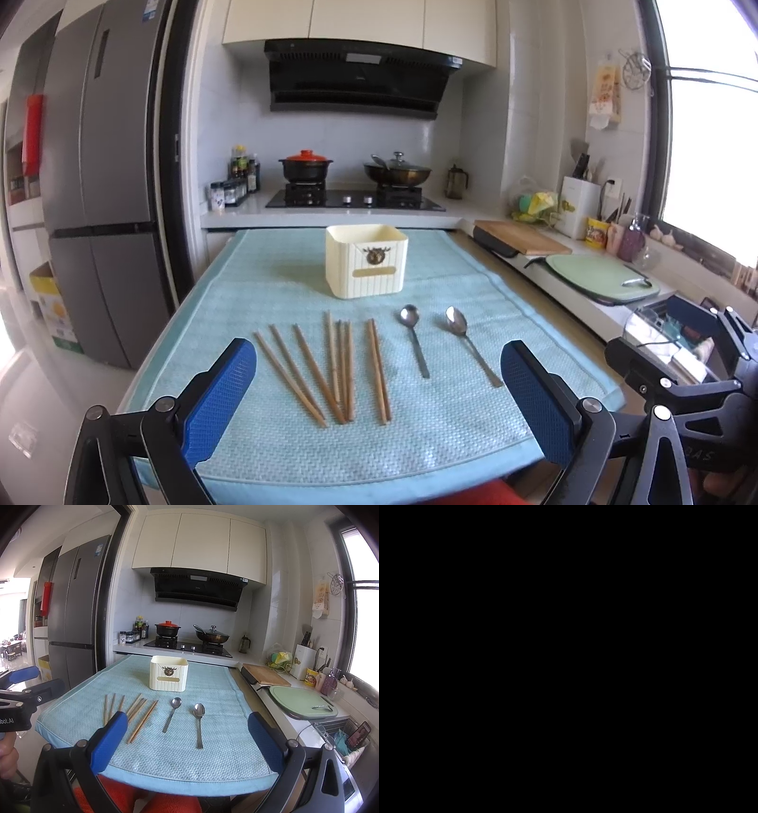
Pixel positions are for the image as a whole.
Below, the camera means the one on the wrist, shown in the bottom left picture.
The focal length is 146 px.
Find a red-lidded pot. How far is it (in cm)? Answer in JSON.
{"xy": [167, 629], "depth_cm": 126.8}
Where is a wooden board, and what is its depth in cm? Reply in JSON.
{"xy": [265, 674], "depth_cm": 76.4}
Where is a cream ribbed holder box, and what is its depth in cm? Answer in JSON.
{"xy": [168, 675], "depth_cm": 60.7}
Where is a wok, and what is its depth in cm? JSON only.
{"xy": [211, 636], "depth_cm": 120.0}
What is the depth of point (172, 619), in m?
1.56
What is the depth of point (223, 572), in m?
1.03
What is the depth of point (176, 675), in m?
0.61
